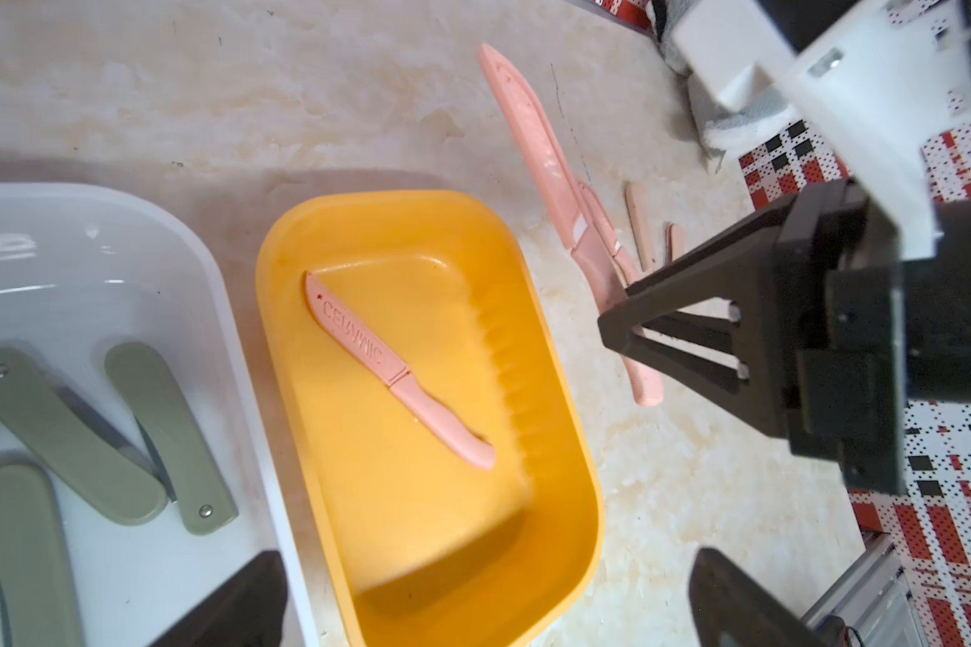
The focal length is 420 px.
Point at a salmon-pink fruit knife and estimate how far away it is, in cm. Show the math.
Location: (340, 323)
Edges: (304, 289), (492, 467)
Apparent span = sqrt((492 - 304)**2 + (467 - 289)**2) = 259 px
Actual span ~ 16.9 cm
Depth = focal length * actual span / apparent span = 420 * 16.9 / 259 = 27.4 cm
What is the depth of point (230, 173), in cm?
26.4
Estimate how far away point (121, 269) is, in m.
0.212
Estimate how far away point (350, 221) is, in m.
0.251
